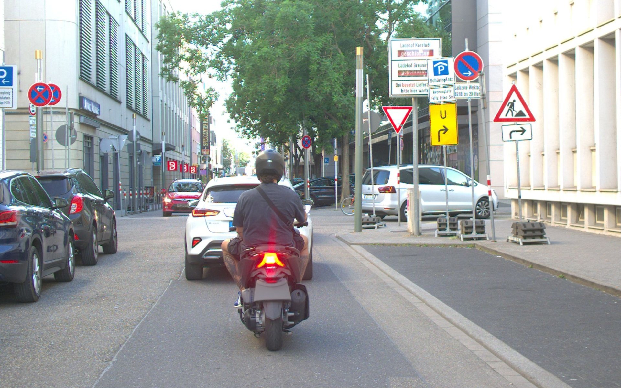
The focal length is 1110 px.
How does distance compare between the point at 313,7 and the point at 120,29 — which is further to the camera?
the point at 120,29

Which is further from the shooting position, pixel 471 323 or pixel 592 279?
pixel 592 279

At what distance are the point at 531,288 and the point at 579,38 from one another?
11314mm

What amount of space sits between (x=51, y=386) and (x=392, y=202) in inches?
986

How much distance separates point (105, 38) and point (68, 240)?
36.7 metres

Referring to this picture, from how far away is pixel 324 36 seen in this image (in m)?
43.7

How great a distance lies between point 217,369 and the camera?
8.71 meters

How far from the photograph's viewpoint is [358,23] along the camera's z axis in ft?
164

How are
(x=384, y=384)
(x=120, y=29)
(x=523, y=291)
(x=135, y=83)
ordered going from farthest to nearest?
(x=135, y=83), (x=120, y=29), (x=523, y=291), (x=384, y=384)

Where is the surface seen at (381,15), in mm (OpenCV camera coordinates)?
(2836, -6761, 43202)

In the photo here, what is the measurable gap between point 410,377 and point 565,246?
40.6 ft

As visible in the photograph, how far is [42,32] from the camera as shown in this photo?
43.2 metres

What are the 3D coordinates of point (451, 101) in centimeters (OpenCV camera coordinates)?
(306, -189, 2369)

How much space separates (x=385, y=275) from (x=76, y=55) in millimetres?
29224

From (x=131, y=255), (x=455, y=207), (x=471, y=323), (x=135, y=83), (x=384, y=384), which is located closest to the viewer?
(x=384, y=384)

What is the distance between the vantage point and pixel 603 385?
7.92 m

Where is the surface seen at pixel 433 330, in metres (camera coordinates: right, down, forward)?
(1.25, 1.40, 11.12)

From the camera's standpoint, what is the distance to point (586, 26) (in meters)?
23.1

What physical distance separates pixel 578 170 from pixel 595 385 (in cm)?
1689

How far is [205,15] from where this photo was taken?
4700 centimetres

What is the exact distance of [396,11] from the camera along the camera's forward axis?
4221 centimetres

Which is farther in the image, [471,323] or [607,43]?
[607,43]

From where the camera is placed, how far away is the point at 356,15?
49926 millimetres
